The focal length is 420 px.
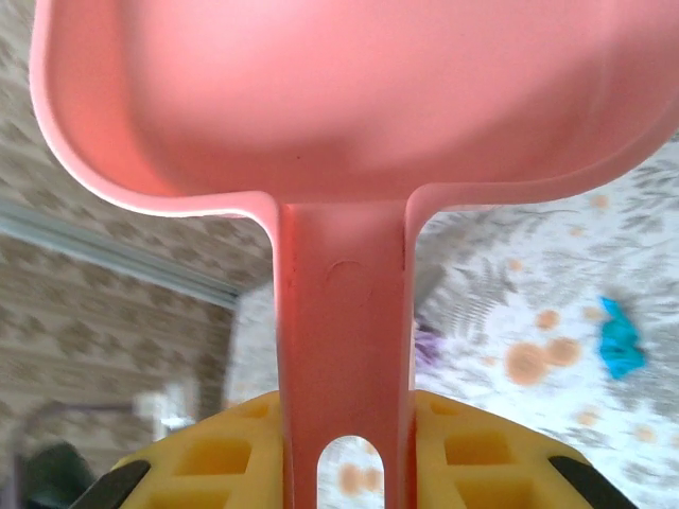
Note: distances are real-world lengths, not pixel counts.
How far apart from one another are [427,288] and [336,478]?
0.30m

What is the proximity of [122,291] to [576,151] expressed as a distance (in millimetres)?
925

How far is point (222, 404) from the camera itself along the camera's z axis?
86.4 cm

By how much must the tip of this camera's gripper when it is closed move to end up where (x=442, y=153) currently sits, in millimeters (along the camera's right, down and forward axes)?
(25, -62, 16)

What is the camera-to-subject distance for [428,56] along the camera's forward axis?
0.11 m

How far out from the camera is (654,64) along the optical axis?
0.08 meters

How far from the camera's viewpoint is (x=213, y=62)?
0.12 metres

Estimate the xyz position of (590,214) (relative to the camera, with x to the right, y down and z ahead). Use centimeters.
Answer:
(28.4, -4.5, 47.1)

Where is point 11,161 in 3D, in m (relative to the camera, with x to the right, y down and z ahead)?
(-0.517, -0.144, 0.639)

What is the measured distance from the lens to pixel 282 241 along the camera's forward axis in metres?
0.07

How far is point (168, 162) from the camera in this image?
110 millimetres

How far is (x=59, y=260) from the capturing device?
79.5 centimetres

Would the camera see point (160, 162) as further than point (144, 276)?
No

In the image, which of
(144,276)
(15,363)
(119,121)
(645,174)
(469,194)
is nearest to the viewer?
(469,194)

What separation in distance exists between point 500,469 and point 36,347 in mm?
873

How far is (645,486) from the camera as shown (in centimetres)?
35.4

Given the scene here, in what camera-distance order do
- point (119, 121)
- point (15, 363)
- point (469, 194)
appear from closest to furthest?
point (469, 194) < point (119, 121) < point (15, 363)

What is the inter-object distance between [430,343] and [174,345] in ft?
1.98

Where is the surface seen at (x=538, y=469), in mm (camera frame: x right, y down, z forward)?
(30, 33, 64)

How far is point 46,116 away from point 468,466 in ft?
0.34

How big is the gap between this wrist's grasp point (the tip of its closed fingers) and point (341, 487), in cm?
56.4

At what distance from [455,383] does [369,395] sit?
47.8 cm

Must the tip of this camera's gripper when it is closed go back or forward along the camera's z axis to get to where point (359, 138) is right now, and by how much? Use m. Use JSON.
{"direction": "forward", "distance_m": 0.019}

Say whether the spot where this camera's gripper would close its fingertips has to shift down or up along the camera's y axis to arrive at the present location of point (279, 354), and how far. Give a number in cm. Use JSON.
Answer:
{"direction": "up", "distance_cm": 1.8}

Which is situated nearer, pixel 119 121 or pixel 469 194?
pixel 469 194

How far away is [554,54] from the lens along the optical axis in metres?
0.10

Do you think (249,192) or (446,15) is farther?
(446,15)
